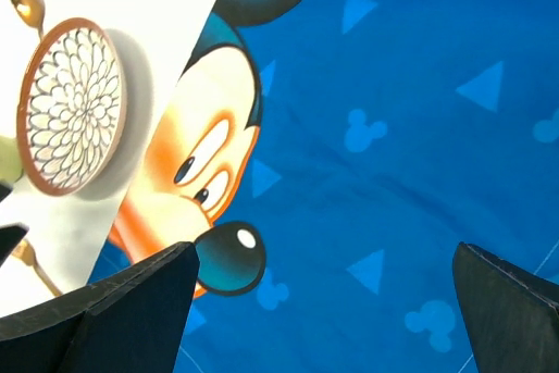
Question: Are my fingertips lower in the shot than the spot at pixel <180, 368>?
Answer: no

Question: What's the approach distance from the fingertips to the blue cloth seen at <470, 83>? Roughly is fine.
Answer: around 16 centimeters

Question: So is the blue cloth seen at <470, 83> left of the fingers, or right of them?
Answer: right

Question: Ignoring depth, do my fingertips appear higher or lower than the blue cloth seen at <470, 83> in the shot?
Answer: lower

